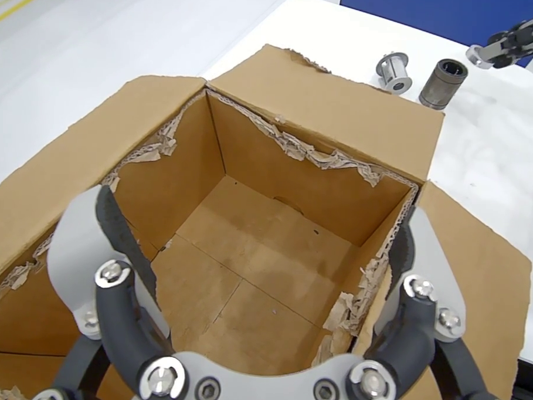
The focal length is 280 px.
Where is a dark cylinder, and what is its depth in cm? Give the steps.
Position in the image: (448, 74)
Edges: (430, 77), (455, 91)
Apparent size = √((455 - 430)² + (91 - 77)²) = 29 px
Physical size ≈ 4.9 cm
Depth = focal length × physical size / apparent size = 280 × 4.9 / 29 = 47.3 cm
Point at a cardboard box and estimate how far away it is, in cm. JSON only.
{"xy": [265, 189], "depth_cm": 38.5}
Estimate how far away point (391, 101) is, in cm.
30.1
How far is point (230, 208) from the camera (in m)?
0.395
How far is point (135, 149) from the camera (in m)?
0.252
